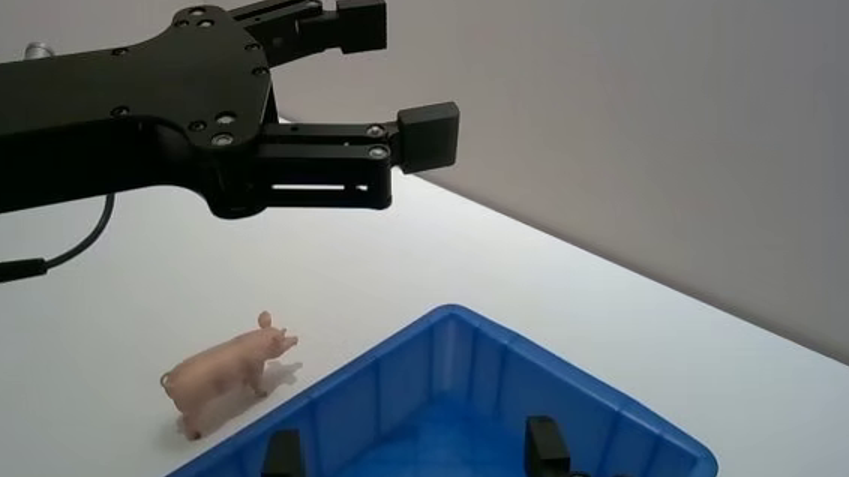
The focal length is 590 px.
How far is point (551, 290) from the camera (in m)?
0.510
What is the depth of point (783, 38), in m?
0.390
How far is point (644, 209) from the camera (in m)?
0.512
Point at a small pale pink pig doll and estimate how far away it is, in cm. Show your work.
Pixel: (230, 365)
Opposite edges: (177, 407), (290, 336)
Apparent span = sqrt((290 - 177)^2 + (407 - 336)^2) = 133 px
Physical span: about 8.7 cm
Depth = focal length * physical span / apparent span = 590 * 8.7 / 133 = 38.6 cm
